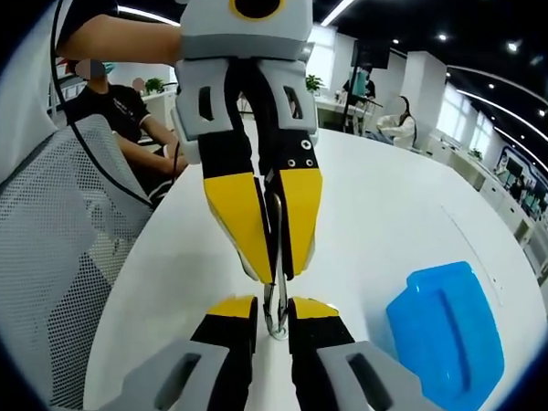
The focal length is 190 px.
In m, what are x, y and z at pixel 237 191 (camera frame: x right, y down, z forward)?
(-0.015, -0.006, 0.075)

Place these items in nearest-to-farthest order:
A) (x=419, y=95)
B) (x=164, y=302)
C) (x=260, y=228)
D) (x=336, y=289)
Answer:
(x=260, y=228) → (x=164, y=302) → (x=336, y=289) → (x=419, y=95)

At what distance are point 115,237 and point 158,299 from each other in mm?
104

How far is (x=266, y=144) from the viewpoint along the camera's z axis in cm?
9.2

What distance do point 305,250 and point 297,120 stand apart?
6.5 cm

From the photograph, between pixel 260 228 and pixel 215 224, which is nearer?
pixel 260 228

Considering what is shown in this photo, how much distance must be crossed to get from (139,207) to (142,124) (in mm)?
709

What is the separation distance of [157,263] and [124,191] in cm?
10.3

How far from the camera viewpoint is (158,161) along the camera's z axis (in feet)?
1.793

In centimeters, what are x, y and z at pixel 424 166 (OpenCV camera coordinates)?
(57.9, -15.5, 57.0)

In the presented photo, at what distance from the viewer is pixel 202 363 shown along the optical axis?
42 millimetres

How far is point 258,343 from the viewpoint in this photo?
122mm

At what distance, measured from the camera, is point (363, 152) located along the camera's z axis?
532 mm

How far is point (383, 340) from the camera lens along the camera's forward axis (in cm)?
12.3

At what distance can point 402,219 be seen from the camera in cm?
27.4

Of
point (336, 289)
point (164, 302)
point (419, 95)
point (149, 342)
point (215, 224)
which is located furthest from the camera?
point (419, 95)

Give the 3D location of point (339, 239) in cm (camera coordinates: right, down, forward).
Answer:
(8.0, 4.2, 22.5)

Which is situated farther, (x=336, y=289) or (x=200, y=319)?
(x=336, y=289)

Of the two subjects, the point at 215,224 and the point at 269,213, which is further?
the point at 215,224

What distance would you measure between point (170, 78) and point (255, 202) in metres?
5.127

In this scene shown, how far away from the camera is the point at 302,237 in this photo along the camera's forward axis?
81mm

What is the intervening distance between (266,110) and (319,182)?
0.049 m

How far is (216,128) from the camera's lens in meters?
0.080
